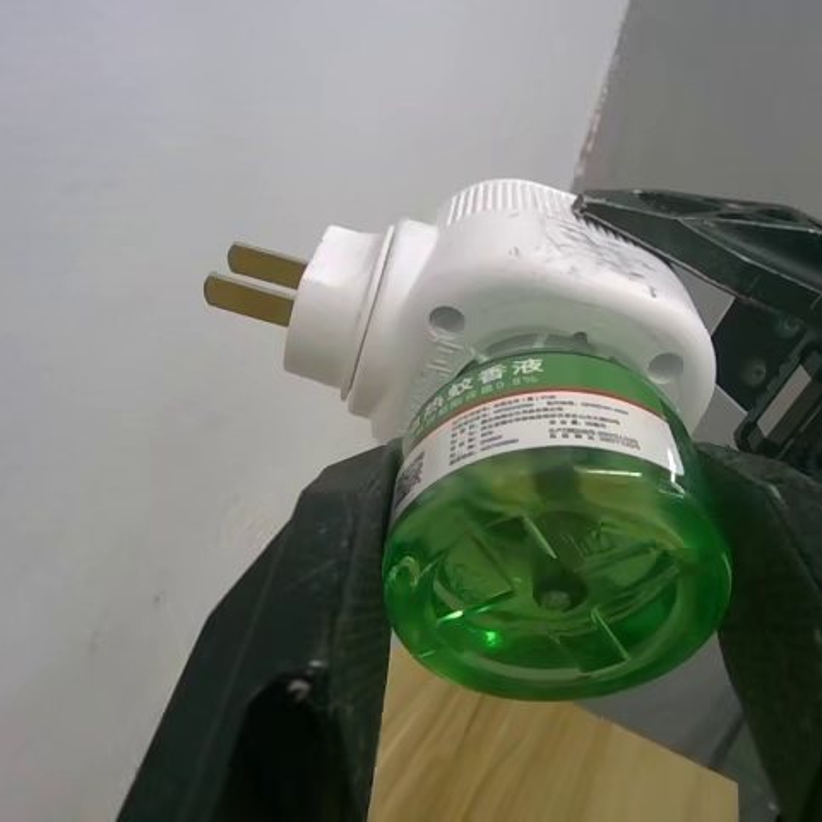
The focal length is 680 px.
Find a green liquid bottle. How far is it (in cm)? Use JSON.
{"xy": [557, 564], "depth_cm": 7.7}
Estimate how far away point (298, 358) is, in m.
0.11
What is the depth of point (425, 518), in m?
0.07
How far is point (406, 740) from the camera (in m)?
0.46
